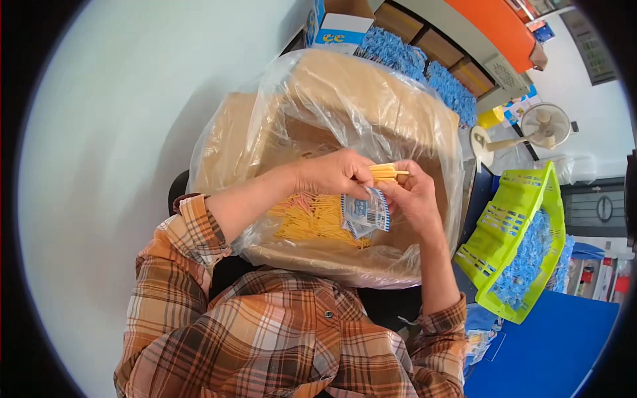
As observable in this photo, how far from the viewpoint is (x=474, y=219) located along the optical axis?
45.7cm

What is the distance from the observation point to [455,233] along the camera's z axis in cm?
35.9

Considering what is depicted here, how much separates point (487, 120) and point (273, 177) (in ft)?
5.82

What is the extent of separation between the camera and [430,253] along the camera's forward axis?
279 millimetres

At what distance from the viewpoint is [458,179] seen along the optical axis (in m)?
0.34

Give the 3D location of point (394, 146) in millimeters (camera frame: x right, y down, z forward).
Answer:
(122, -106, 371)

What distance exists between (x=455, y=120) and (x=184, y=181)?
592 mm

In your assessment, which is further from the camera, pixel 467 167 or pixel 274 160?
pixel 467 167

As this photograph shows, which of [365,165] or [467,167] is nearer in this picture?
[365,165]

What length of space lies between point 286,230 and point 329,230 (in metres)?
0.12

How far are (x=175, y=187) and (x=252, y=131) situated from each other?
200 mm

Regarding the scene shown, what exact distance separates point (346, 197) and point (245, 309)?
9.28 inches

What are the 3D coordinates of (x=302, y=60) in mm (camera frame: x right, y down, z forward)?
(-52, -257, 304)

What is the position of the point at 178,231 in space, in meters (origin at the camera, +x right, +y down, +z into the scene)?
(-0.185, 0.037, 0.194)

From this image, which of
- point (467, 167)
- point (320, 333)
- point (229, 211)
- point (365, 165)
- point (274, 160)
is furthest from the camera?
point (467, 167)

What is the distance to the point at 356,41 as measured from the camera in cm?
74.5

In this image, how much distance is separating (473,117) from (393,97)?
45.25 inches

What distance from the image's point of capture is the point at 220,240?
224 millimetres

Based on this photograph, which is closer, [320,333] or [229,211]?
[320,333]

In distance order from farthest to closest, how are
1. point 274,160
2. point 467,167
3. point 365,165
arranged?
1. point 467,167
2. point 274,160
3. point 365,165

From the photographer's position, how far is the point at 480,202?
18.25 inches

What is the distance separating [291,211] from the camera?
531mm

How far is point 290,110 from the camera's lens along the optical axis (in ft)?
1.03
